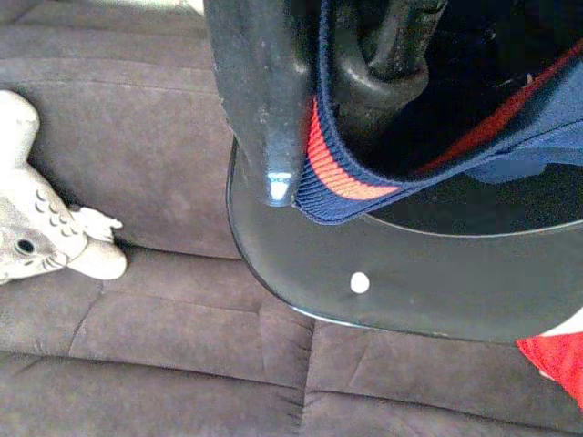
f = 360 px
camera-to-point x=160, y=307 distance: 36.0 inches
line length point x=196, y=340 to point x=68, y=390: 13.0 inches
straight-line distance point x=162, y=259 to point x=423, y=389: 28.5 inches
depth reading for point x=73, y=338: 35.9 inches
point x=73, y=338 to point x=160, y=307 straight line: 9.2 inches
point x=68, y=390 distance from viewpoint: 35.1 inches
